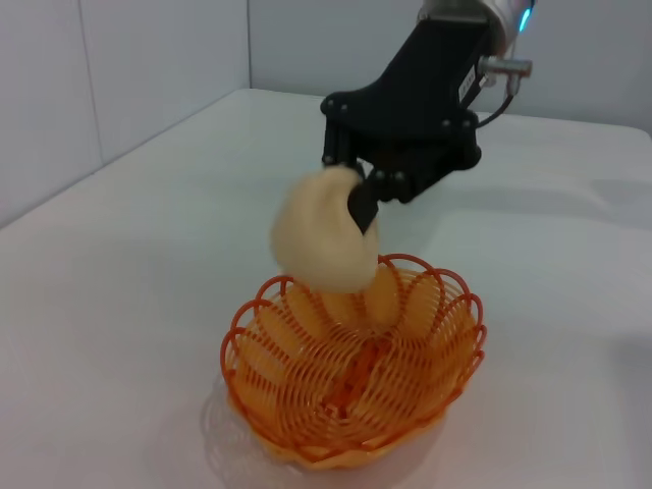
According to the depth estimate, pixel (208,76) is 30.1 inches from the camera.
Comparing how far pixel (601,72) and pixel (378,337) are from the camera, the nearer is pixel (378,337).
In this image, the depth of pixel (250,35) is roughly 33.5 inches.
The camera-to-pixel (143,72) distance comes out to 25.0 inches.
